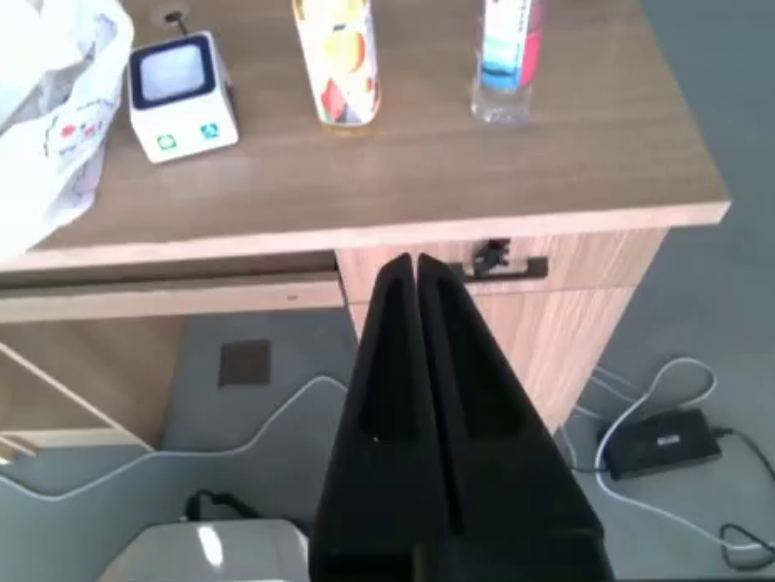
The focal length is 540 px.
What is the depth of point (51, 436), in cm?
111.6
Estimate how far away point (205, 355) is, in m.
1.271
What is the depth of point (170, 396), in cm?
123.1
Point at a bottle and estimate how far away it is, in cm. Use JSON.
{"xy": [511, 34], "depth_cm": 45.5}
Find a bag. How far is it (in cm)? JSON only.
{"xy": [29, 83], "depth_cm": 63.5}
